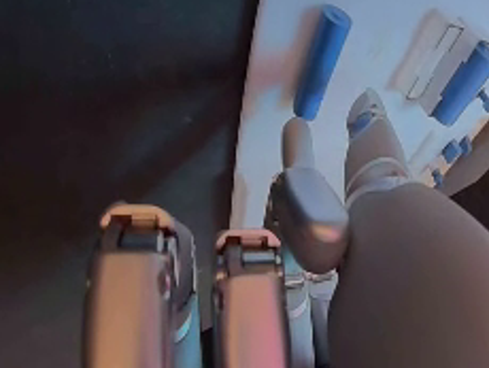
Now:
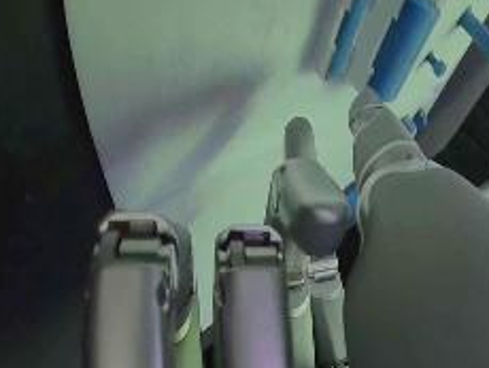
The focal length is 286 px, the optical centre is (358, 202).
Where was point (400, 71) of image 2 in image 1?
[461, 103]
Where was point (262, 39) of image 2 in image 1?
[372, 56]
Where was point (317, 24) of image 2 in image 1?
[408, 54]
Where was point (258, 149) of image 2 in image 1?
[343, 138]
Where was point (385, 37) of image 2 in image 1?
[454, 73]
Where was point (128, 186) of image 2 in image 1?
[251, 138]
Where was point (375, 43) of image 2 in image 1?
[446, 77]
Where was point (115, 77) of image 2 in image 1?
[276, 54]
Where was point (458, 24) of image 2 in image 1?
out of view
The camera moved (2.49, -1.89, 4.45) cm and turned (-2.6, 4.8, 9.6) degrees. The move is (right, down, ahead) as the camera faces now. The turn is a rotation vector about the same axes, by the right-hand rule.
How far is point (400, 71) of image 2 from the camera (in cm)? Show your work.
In image 1: (461, 103)
Lens distortion: too large to triangulate
Depth ≈ 16.5 cm
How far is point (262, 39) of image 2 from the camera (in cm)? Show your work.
In image 1: (372, 56)
Lens distortion: too large to triangulate
Depth ≈ 11.4 cm
